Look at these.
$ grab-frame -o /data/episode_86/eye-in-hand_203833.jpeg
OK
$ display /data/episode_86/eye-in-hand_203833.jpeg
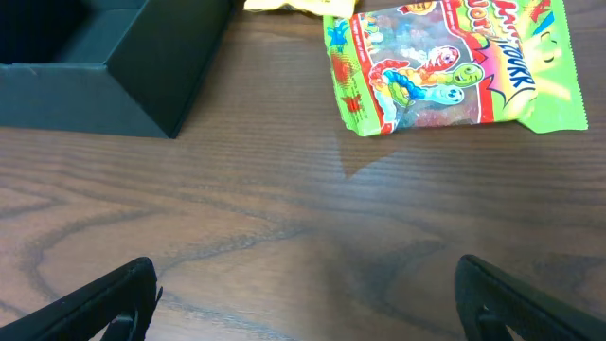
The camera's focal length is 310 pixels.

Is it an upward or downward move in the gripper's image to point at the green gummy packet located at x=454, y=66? up
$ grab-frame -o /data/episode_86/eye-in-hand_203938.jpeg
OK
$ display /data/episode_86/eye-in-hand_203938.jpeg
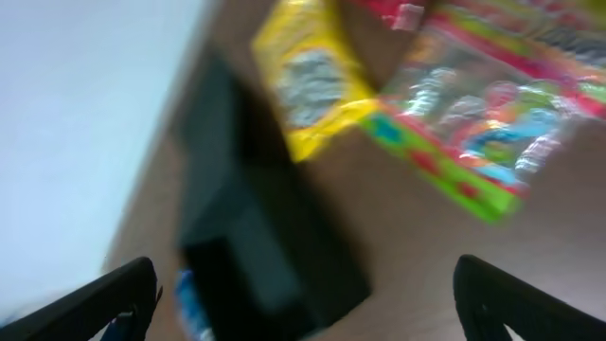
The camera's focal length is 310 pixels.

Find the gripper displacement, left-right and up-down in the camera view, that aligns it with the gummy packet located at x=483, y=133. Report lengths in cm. right 12.9, then up 0.4
